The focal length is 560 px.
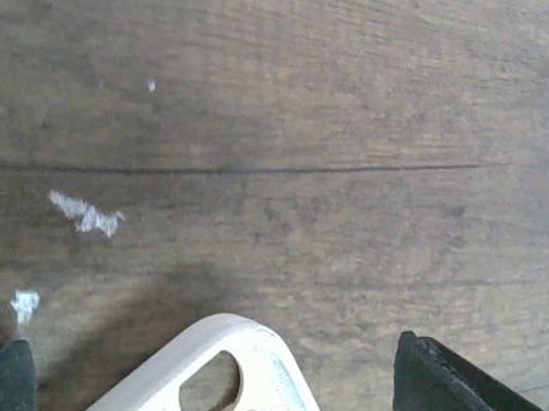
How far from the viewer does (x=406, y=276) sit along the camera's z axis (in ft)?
0.543

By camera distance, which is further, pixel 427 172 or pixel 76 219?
pixel 427 172

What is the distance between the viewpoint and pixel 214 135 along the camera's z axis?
0.120 meters

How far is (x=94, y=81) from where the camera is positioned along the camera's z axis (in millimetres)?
101

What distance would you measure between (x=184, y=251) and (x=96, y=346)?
2.6 cm

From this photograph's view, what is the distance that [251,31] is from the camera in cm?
12.5

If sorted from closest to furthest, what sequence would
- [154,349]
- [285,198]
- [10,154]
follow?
[10,154] → [154,349] → [285,198]

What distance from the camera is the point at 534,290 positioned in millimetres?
216

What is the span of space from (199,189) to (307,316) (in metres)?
0.045

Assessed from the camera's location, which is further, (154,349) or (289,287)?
(289,287)

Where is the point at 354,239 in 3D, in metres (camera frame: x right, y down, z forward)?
(0.021, 0.009, 0.151)

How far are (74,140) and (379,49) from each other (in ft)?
0.297

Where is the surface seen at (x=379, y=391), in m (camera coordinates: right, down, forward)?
(0.028, 0.051, 0.160)

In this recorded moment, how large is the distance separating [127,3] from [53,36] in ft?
0.056

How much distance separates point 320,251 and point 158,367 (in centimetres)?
5.2

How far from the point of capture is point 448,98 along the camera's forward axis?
0.176 metres

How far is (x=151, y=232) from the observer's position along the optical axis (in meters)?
0.111

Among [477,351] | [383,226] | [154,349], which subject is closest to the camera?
[154,349]

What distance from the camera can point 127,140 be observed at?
0.107 metres

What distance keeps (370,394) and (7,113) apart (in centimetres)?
11.8

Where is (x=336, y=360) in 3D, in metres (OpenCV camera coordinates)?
(0.015, 0.040, 0.148)

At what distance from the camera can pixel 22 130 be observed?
0.306 ft
